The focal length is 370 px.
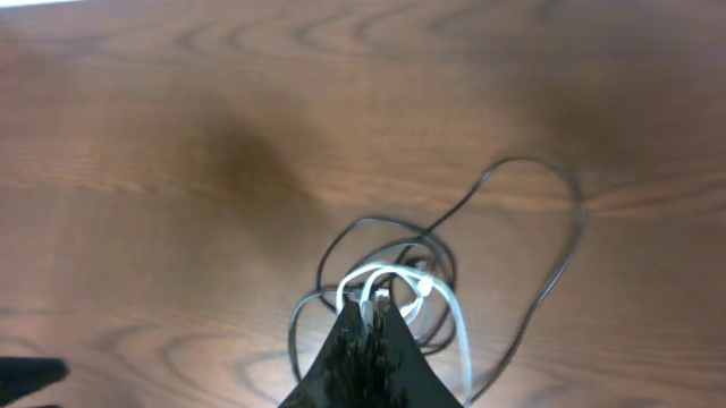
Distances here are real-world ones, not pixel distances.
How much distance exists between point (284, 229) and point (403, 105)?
224mm

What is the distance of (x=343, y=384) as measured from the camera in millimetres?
57

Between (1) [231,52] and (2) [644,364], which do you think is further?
(1) [231,52]

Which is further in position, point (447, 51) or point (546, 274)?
point (447, 51)

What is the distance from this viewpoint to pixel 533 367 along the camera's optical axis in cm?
38.8

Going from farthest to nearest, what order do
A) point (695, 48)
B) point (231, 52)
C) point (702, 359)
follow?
point (231, 52), point (695, 48), point (702, 359)

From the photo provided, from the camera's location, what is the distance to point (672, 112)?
407 mm

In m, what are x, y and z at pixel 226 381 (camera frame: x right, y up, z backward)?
(-0.167, -0.225, -0.458)

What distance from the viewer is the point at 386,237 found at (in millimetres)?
450

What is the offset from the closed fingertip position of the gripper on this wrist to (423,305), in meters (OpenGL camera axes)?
(0.074, -0.085, -0.331)

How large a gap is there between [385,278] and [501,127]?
0.757ft

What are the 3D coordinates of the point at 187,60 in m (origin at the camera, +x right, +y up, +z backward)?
(-0.270, 0.223, -0.575)

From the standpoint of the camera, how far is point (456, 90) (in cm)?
46.8

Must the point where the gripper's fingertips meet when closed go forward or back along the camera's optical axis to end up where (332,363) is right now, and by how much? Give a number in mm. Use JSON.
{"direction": "back", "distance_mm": 31}

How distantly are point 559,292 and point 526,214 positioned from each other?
0.298ft

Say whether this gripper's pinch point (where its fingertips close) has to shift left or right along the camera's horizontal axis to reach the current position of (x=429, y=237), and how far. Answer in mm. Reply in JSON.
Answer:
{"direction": "right", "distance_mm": 83}

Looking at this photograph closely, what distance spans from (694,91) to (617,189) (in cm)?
14.1

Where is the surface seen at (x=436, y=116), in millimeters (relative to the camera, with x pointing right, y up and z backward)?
(97, 109, -467)

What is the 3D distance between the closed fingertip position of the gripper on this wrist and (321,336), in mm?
374

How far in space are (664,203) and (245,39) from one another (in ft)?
1.916

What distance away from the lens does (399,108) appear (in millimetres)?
480

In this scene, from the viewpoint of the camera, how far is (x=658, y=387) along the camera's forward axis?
0.361m

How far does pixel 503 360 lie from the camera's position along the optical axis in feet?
1.298

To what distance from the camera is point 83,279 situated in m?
0.536

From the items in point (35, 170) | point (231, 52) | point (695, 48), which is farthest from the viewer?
point (35, 170)

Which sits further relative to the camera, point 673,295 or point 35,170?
point 35,170

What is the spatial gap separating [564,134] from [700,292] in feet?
0.687
